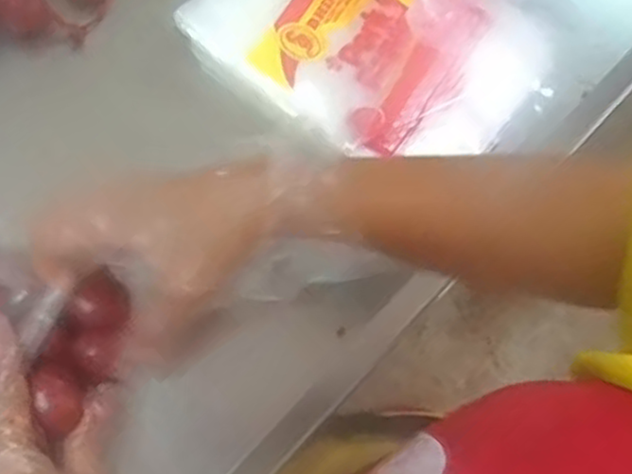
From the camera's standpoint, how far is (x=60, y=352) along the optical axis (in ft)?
1.253

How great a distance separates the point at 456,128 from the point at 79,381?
0.894ft

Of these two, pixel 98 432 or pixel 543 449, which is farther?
pixel 98 432

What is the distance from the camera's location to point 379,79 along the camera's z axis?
49.0 cm

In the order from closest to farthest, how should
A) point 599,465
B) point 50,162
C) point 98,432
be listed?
1. point 599,465
2. point 98,432
3. point 50,162

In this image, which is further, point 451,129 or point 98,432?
point 451,129

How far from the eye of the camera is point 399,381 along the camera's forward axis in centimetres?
133.4

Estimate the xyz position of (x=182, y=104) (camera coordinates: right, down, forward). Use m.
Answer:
(-0.086, -0.084, 0.475)

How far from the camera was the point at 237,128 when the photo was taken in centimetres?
47.6

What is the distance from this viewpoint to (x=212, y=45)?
0.463 metres

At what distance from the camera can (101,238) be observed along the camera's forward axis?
1.172ft

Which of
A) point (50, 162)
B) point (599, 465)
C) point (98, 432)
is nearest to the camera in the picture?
point (599, 465)

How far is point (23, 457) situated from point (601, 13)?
1.887 ft

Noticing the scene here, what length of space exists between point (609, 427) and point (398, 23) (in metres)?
0.327

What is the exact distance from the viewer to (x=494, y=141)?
1.653 feet

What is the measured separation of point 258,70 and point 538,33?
7.86 inches

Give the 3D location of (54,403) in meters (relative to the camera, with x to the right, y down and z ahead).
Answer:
(-0.133, 0.084, 0.372)

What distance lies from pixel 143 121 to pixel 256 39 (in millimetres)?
89

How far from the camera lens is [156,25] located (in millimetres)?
483

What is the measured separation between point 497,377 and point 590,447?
1166mm

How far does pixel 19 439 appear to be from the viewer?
353 mm

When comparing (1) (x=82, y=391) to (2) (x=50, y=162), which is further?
(2) (x=50, y=162)

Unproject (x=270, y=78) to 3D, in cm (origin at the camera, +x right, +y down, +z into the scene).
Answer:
(-3.0, -9.8, 46.9)
